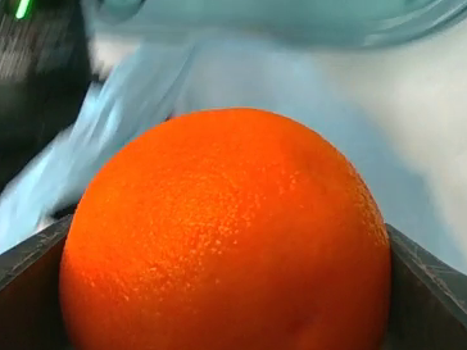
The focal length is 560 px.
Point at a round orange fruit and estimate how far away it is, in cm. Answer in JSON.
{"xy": [223, 268], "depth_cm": 9.7}
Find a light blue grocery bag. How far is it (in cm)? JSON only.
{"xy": [152, 95], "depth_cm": 23.0}
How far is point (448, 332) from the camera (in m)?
0.09
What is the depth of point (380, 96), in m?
0.38
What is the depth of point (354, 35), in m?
0.39
